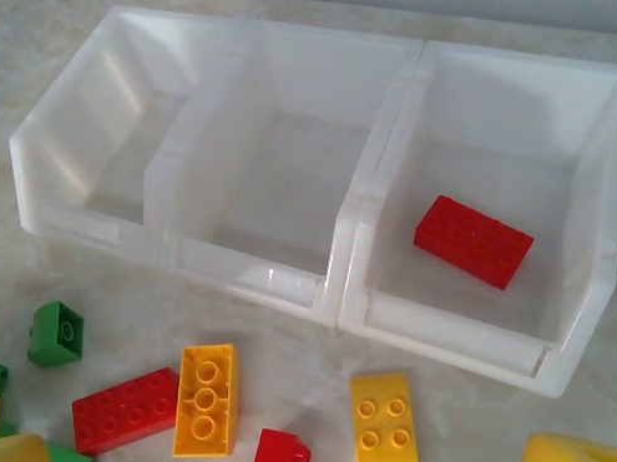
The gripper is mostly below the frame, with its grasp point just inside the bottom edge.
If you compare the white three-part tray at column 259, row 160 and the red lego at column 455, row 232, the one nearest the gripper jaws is the red lego.
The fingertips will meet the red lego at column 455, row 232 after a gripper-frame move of 4.2 inches to the right, 1.4 inches down and 8.4 inches forward.
